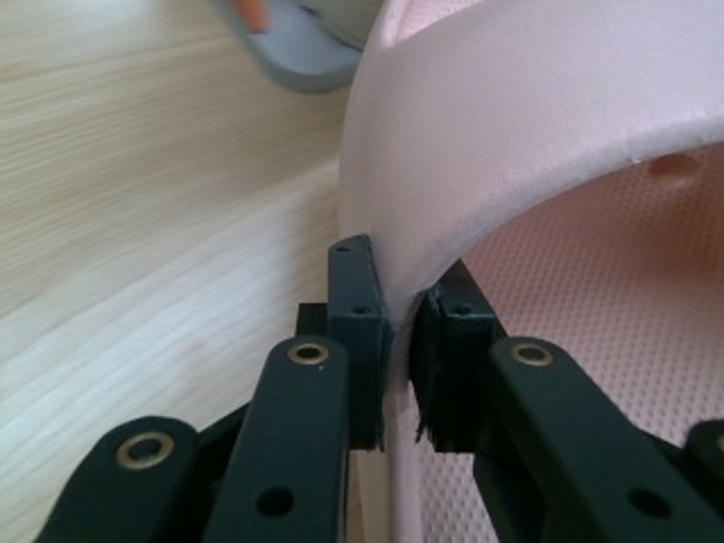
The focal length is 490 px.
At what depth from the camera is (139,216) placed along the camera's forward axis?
0.183 m

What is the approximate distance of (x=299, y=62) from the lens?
0.714 ft

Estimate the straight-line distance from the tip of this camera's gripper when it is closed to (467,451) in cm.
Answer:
4.1

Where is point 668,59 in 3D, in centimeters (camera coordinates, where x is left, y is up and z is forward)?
(-5.2, 3.6, 8.6)

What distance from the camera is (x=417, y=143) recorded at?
100 millimetres

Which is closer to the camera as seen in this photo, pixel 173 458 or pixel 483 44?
pixel 173 458

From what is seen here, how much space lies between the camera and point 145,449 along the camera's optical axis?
0.061 meters

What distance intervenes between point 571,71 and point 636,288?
131mm

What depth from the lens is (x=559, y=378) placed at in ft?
0.225

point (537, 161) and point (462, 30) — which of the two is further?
point (462, 30)

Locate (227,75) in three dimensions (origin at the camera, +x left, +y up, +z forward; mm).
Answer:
(61, 88, 218)

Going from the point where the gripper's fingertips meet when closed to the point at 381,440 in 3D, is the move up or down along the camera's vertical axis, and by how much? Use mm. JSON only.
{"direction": "down", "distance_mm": 28}

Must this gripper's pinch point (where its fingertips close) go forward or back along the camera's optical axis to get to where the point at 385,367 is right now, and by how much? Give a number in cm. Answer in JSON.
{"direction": "back", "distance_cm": 2.5}

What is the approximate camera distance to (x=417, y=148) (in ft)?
0.327

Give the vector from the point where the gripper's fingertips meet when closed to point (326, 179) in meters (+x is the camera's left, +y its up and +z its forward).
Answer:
(0.020, 0.042, 0.100)

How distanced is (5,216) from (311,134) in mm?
123

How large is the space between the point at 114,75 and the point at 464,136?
17.4 cm

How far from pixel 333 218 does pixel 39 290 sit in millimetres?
112

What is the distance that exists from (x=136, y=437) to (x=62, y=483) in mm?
115

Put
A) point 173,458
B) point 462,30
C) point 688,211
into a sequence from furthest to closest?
point 688,211, point 462,30, point 173,458

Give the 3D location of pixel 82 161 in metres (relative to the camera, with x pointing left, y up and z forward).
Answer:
(0.108, 0.043, 0.185)

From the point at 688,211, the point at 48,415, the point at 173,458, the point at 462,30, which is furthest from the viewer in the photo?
the point at 688,211

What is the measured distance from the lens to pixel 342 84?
231 mm

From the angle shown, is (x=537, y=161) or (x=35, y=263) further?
(x=35, y=263)

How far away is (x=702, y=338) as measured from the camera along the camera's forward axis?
192mm

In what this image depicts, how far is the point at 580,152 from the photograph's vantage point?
0.081m

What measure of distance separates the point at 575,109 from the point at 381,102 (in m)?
0.047
